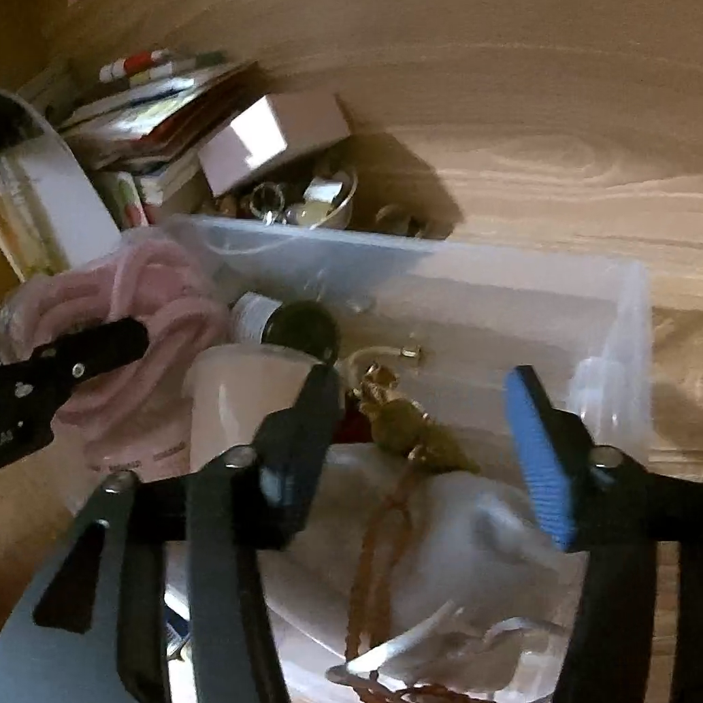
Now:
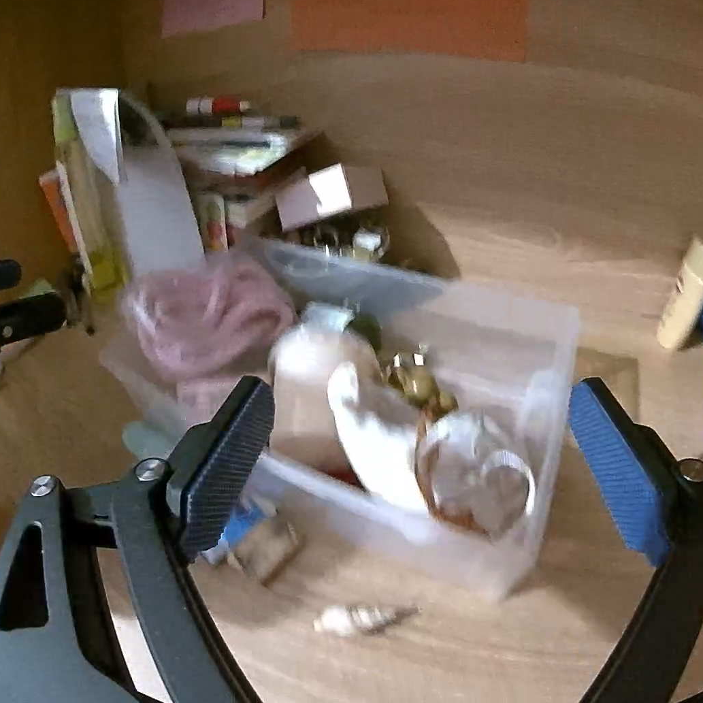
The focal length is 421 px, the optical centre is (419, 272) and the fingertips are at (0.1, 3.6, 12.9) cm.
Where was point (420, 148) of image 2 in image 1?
[380, 55]
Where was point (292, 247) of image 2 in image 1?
[223, 220]
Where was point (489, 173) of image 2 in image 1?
[478, 73]
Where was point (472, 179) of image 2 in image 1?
[456, 85]
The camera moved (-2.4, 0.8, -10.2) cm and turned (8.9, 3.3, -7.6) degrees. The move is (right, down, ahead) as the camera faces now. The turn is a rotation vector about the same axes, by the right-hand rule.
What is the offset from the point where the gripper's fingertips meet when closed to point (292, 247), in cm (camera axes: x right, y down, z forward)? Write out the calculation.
Match in image 1: (223, 220)
Lens distortion: too large to triangulate
Depth ≈ 31.0 cm
Right of the camera ≈ -9.7 cm
Down from the camera ≈ -1.9 cm
Offset = (right, down, depth) − fingertips = (-9.7, -1.9, 31.0) − (0.1, 3.6, 12.9) = (-9.8, -5.5, 18.1) cm
If I closed now, would that point be between the fingertips? no
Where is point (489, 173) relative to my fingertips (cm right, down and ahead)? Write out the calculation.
Match in image 1: (478, 73)
Lens distortion: too large to triangulate
Depth ≈ 34.7 cm
Right of the camera ≈ 5.9 cm
Down from the camera ≈ -8.5 cm
Offset = (right, down, depth) − fingertips = (5.9, -8.5, 34.7) − (0.1, 3.6, 12.9) = (5.8, -12.1, 21.8) cm
If I closed now, would that point be between the fingertips? no
